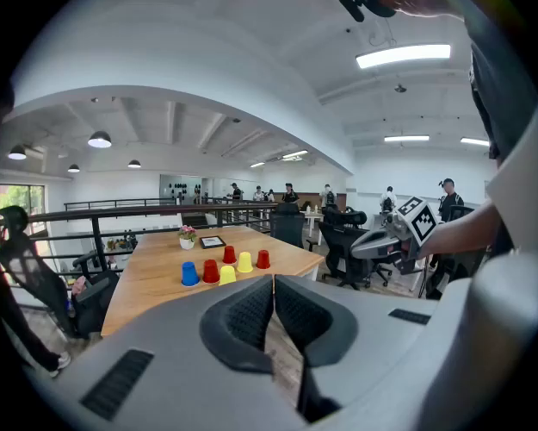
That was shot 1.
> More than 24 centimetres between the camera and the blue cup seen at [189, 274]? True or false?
True
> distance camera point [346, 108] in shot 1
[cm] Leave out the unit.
229
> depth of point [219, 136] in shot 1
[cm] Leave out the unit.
426
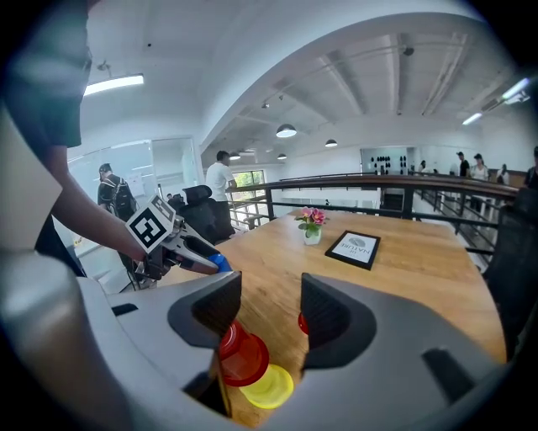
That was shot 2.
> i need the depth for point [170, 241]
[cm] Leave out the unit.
20
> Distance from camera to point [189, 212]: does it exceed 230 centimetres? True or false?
False
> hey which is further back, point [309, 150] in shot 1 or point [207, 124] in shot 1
point [207, 124] in shot 1
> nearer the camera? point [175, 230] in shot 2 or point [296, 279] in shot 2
point [175, 230] in shot 2
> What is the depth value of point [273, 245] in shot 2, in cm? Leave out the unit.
52
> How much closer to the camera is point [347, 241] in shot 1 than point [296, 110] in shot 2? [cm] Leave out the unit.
249
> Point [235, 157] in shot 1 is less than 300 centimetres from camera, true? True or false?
False
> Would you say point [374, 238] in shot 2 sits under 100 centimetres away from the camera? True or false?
True
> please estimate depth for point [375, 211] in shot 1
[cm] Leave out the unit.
371
